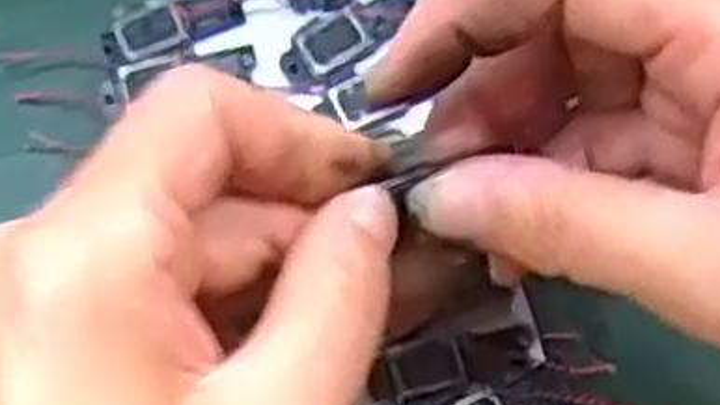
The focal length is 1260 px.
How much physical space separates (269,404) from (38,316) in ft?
0.134

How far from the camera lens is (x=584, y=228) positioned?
0.777ft

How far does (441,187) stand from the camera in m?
0.245

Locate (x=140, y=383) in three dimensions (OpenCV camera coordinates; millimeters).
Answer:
(-36, 29, 202)

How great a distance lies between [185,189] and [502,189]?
0.062m

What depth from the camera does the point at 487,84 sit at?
25.6cm

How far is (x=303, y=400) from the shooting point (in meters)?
0.210

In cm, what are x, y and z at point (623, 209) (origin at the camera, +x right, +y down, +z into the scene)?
(4.8, 0.2, 23.5)

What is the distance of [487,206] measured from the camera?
24.3 cm

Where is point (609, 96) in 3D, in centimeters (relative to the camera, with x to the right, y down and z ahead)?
(5.2, -2.2, 27.2)

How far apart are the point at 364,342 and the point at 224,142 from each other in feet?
0.143

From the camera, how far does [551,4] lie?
232mm

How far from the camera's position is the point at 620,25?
23.0 centimetres

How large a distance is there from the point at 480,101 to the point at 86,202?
0.287 ft

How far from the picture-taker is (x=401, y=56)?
24.1 cm

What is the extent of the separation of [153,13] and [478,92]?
10.8 centimetres

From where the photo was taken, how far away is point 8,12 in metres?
0.347
